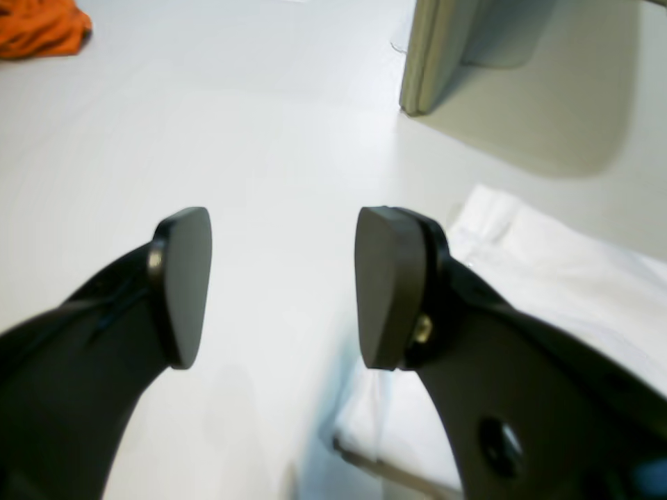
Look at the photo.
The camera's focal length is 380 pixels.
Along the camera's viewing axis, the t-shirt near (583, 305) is 20.5 centimetres out.
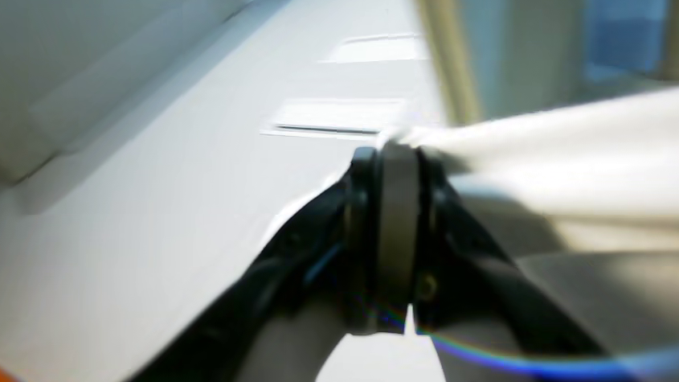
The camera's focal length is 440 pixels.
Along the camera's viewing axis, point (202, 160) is 79.4 centimetres out.
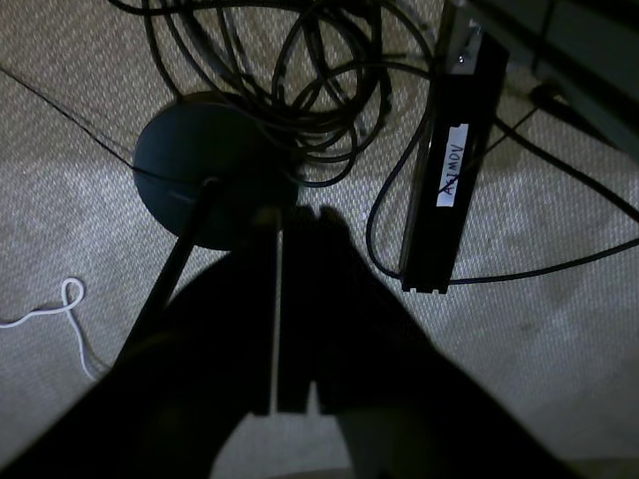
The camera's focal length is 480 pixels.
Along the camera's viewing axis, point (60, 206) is 73.4 centimetres out.
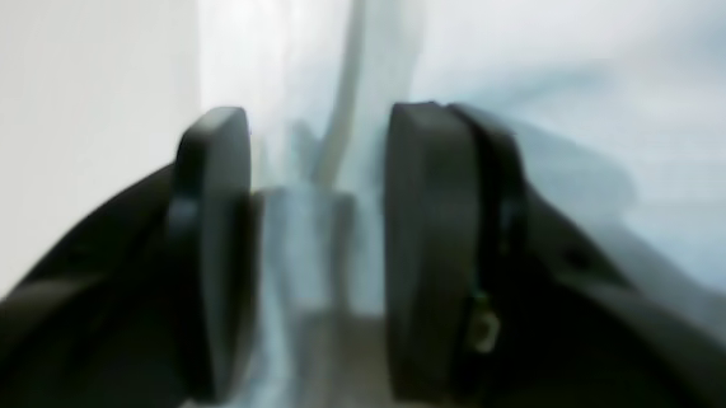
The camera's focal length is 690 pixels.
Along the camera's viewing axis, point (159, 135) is 13.3 centimetres out.
